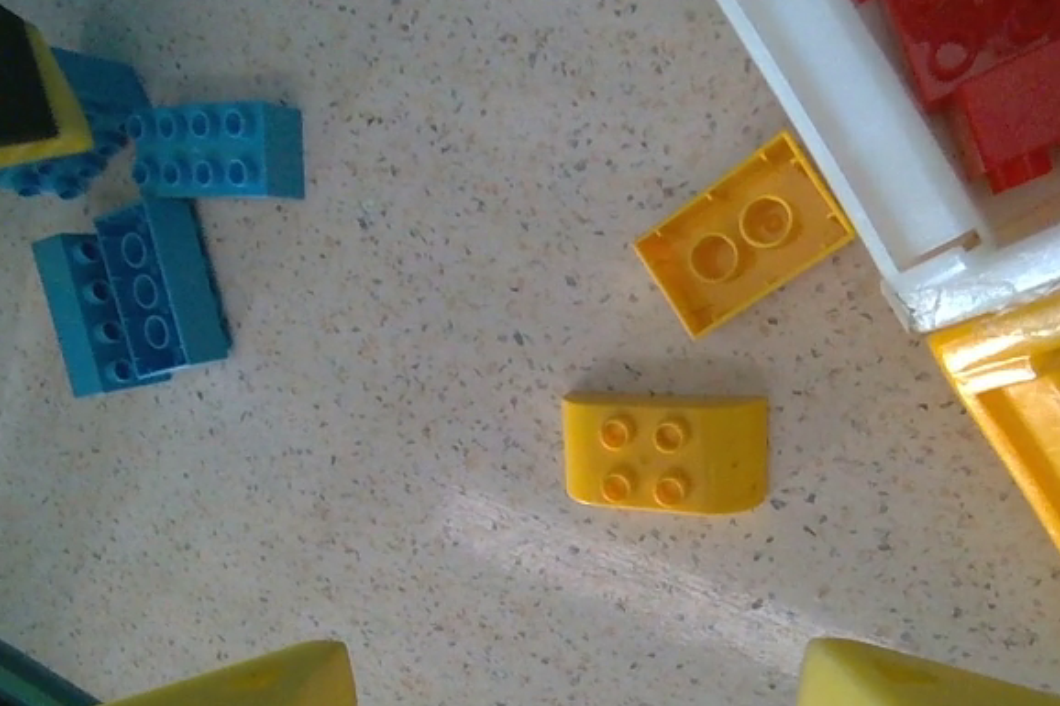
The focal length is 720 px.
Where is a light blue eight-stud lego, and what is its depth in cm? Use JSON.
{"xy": [204, 149], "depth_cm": 25.3}
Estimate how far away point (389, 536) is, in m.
0.28
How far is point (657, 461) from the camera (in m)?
0.21
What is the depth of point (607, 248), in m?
0.22
